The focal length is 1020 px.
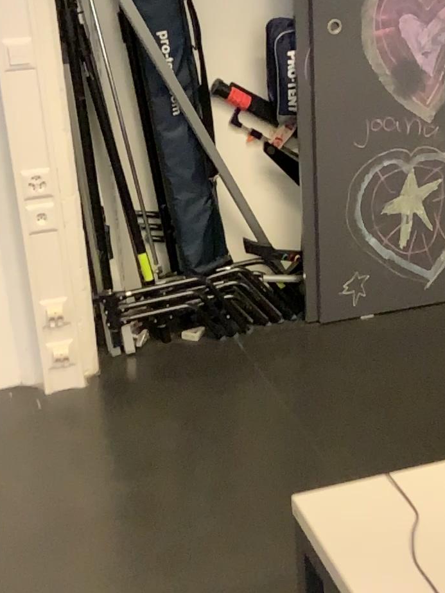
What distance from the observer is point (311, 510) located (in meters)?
1.40

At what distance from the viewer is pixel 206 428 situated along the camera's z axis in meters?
3.07

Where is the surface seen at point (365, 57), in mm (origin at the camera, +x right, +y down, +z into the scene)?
(470, -788, 3323)

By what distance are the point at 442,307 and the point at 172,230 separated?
1037 mm

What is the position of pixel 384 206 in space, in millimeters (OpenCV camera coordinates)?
(569, -315, 3565)

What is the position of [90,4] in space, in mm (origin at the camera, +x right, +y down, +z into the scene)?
(-415, -917, 3184)

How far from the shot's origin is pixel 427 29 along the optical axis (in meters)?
3.37

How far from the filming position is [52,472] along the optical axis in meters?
2.90

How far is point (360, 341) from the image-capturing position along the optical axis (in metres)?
3.55

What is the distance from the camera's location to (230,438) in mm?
3012

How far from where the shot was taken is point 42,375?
11.1 ft

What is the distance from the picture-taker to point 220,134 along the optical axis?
3.64 m

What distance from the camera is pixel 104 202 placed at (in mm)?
3372
